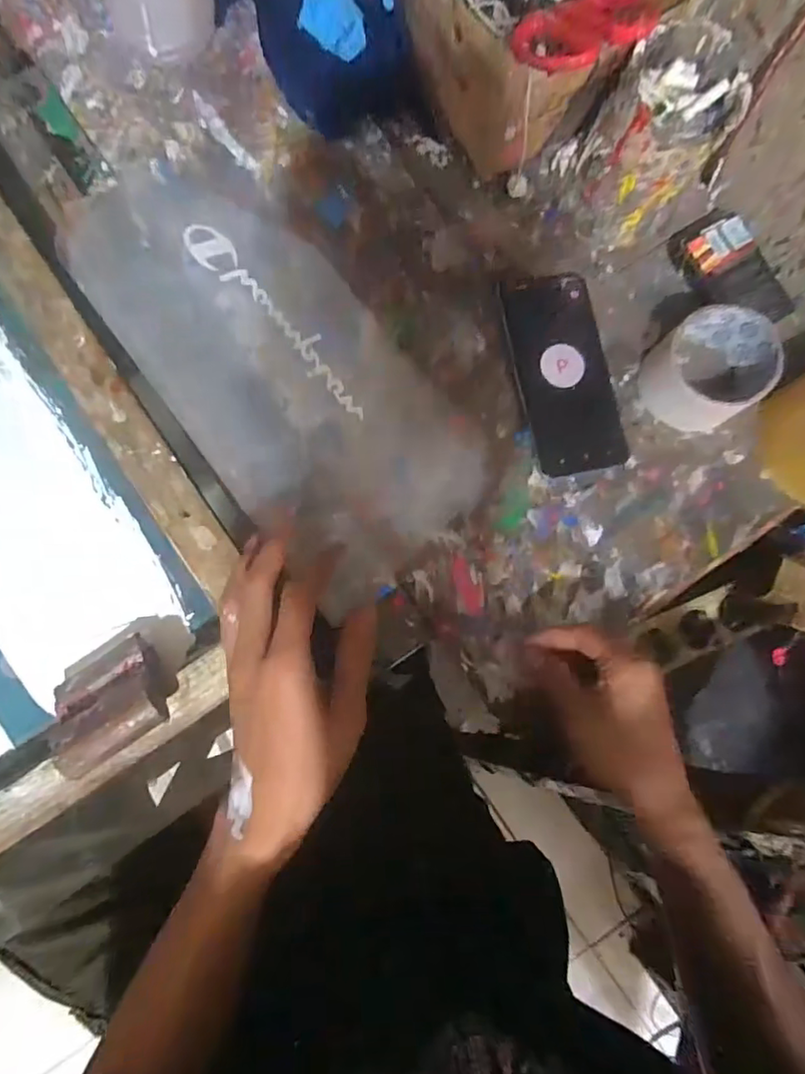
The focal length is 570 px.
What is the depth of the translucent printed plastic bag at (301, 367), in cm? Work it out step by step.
Edges: (117, 181), (422, 551)
Actual span parallel to the image plane ≈ 36.8 cm
Span in the image = √((422 − 117)² + (551 − 181)²) = 480 px
Depth = focal length × actual span ÷ span in the image = 570 × 36.8 ÷ 480 = 43.7 cm
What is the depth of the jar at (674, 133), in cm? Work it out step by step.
Edges: (733, 37), (591, 237)
Actual span parallel to the image plane ≈ 18.4 cm
Span in the image = √((733 − 591)² + (237 − 37)²) = 245 px
Depth = focal length × actual span ÷ span in the image = 570 × 18.4 ÷ 245 = 42.8 cm
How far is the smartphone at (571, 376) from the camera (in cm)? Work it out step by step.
Edges: (538, 278), (587, 474)
Actual span parallel to the image plane ≈ 16.2 cm
Span in the image = √((587 − 538)² + (474 − 278)²) = 202 px
Depth = focal length × actual span ÷ span in the image = 570 × 16.2 ÷ 202 = 45.7 cm
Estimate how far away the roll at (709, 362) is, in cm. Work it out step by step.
Edges: (638, 370), (783, 370)
Actual span parallel to the image plane ≈ 11.2 cm
Span in the image = 783 − 638 = 145 px
Depth = focal length × actual span ÷ span in the image = 570 × 11.2 ÷ 145 = 44.0 cm
